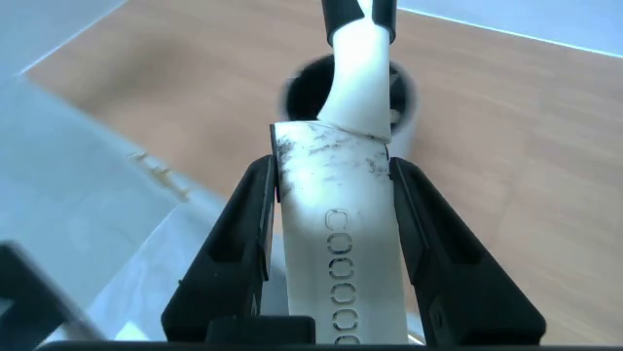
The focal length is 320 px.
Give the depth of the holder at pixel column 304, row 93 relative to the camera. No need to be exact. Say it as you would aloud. thirty-eight centimetres
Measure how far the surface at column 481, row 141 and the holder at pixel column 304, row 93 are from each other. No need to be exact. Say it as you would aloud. thirty-five centimetres
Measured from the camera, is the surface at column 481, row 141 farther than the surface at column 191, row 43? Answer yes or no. no
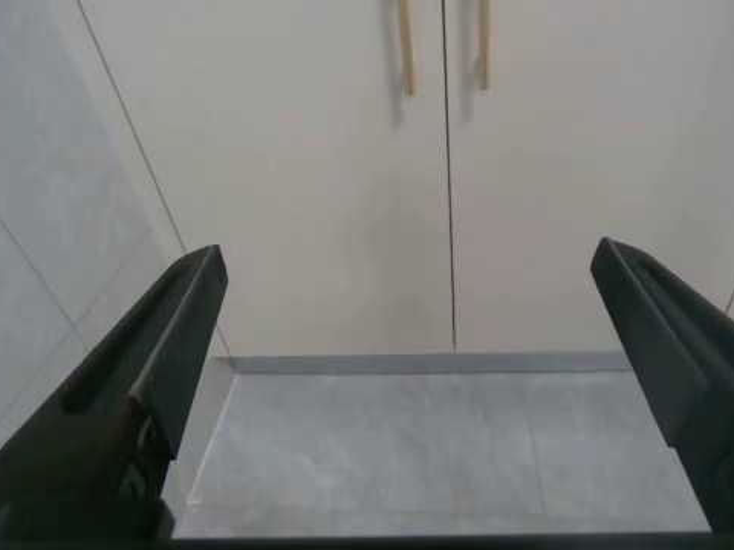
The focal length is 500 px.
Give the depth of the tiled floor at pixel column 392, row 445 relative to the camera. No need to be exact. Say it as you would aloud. eighty-six centimetres
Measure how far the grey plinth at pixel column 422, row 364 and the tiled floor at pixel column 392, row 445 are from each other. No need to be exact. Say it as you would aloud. seventeen centimetres
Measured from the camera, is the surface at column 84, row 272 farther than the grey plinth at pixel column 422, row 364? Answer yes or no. no
